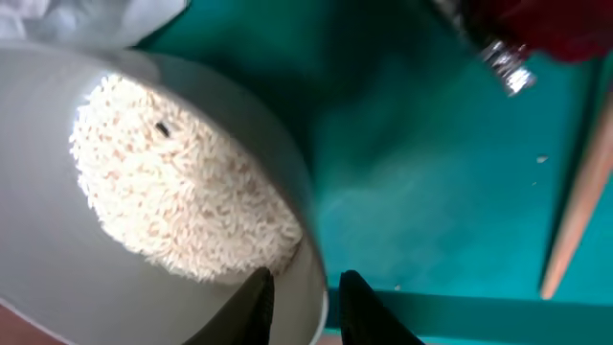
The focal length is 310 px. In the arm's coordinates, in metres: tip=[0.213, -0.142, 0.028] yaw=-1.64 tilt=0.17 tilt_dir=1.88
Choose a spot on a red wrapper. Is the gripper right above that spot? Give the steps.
Red wrapper: at (546, 19)
Going straight down, the gripper lands at: (319, 215)
Gap right in the picture ≈ 0.044 m
Gap up in the picture ≈ 0.073 m
Picture right, in the arm's axes = (cos(yaw), sin(yaw)) = (cos(-1.64), sin(-1.64)) = (-0.069, -0.998)
Picture up, in the arm's axes = (-sin(yaw), cos(yaw)) = (0.998, -0.069)
Move = gap right × picture right + gap up × picture up = 0.044 × (-0.069, -0.998) + 0.073 × (0.998, -0.069) = (0.070, -0.049) m
New position = tip + move = (0.213, -0.142) + (0.070, -0.049) = (0.283, -0.191) m
Distance to move = √(0.070² + (-0.049)²) = 0.085 m
Lined up (within 0.02 m)? 0.085 ≥ 0.02, so no
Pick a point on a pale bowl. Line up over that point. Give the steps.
Pale bowl: at (57, 278)
Going straight down, the gripper lands at: (319, 215)
Gap right in the picture ≈ -0.102 m
Gap up in the picture ≈ -0.023 m
Picture right, in the arm's axes = (cos(yaw), sin(yaw)) = (cos(-1.64), sin(-1.64)) = (-0.069, -0.998)
Picture up, in the arm's axes = (-sin(yaw), cos(yaw)) = (0.998, -0.069)
Move = gap right × picture right + gap up × picture up = -0.102 × (-0.069, -0.998) + (-0.023) × (0.998, -0.069) = (-0.016, 0.103) m
New position = tip + move = (0.213, -0.142) + (-0.016, 0.103) = (0.197, -0.039) m
Distance to move = √((-0.016)² + 0.103²) = 0.104 m
Lined up to begin with (within 0.02 m)? 0.104 ≥ 0.02, so no
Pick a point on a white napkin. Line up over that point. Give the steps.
White napkin: at (86, 14)
Going straight down, the gripper lands at: (319, 215)
Gap right in the picture ≈ -0.067 m
Gap up in the picture ≈ 0.072 m
Picture right, in the arm's axes = (cos(yaw), sin(yaw)) = (cos(-1.64), sin(-1.64)) = (-0.069, -0.998)
Picture up, in the arm's axes = (-sin(yaw), cos(yaw)) = (0.998, -0.069)
Move = gap right × picture right + gap up × picture up = -0.067 × (-0.069, -0.998) + 0.072 × (0.998, -0.069) = (0.076, 0.062) m
New position = tip + move = (0.213, -0.142) + (0.076, 0.062) = (0.289, -0.080) m
Distance to move = √(0.076² + 0.062²) = 0.098 m
Lined up to begin with (within 0.02 m)? 0.098 ≥ 0.02, so no
